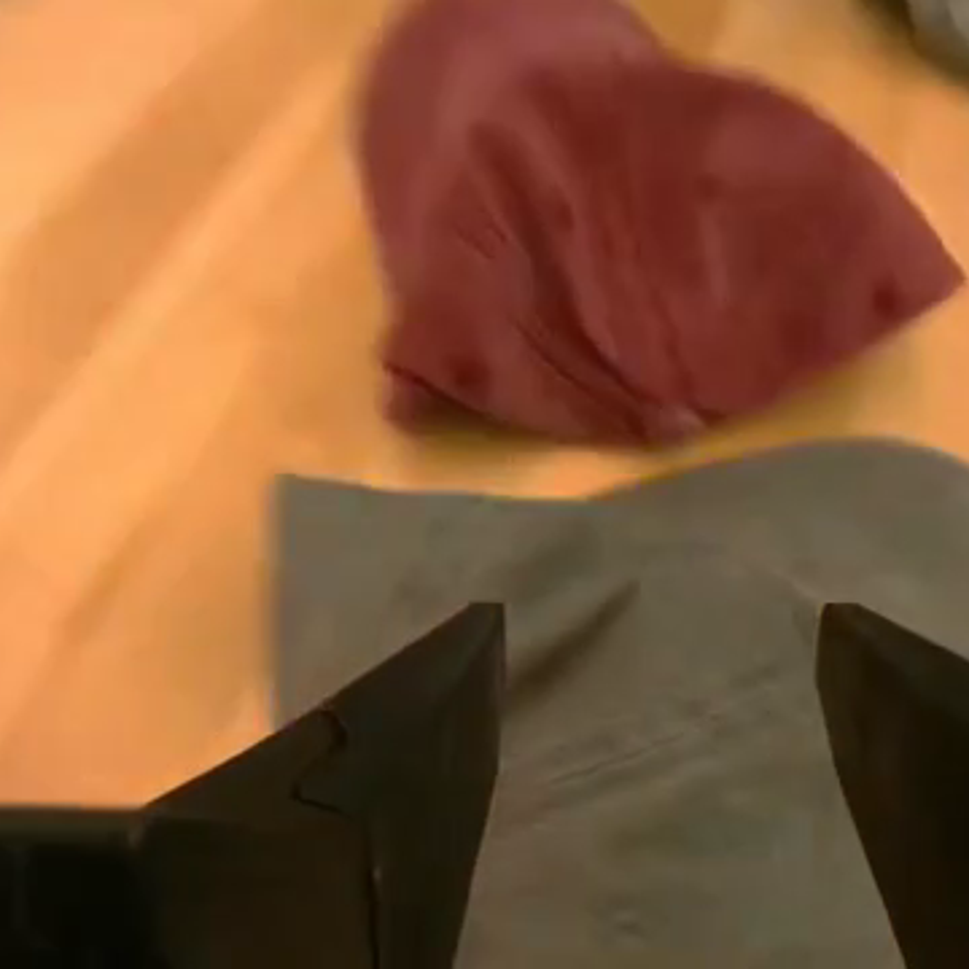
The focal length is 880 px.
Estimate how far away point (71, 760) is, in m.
0.211
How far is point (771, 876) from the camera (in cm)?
21.9
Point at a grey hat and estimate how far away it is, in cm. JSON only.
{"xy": [671, 846], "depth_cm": 21.9}
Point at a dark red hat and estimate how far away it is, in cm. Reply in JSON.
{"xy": [652, 243], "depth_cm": 26.2}
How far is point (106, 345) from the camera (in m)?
0.271
